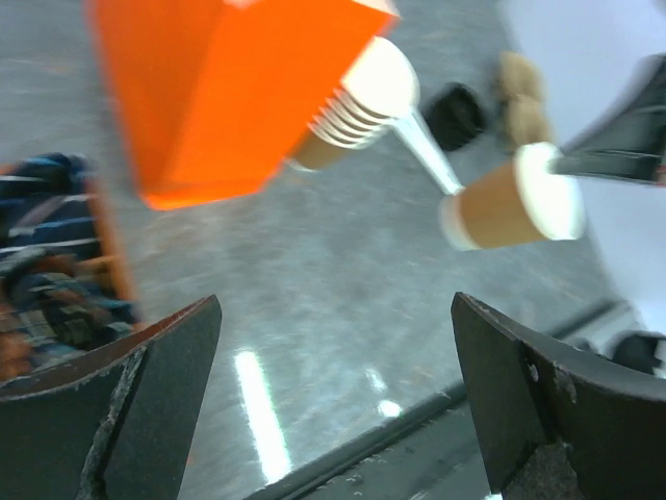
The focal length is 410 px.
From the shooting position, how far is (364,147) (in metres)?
0.56

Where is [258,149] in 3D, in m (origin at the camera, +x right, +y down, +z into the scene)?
(-0.069, -0.087, 0.348)

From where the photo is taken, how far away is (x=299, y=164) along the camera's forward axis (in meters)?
0.49

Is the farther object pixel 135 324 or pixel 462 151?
pixel 462 151

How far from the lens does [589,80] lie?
79.4 centimetres

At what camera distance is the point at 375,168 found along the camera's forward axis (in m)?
0.56

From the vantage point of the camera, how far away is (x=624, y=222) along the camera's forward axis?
2.570ft

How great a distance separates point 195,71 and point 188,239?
211 mm

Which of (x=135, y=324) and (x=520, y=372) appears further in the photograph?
(x=135, y=324)

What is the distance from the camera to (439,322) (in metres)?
0.55

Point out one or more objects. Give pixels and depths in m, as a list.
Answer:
- orange bag (240,94): 0.256 m
- round black lid (455,116): 0.580 m

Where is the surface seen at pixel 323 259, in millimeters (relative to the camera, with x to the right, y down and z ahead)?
(-19, 10, 479)

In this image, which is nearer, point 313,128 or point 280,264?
point 313,128

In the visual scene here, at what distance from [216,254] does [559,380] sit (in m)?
0.38

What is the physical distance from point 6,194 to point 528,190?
0.40 m

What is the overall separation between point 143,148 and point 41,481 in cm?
32.3

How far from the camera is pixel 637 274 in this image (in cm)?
79.4

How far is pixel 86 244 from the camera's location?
0.32 meters
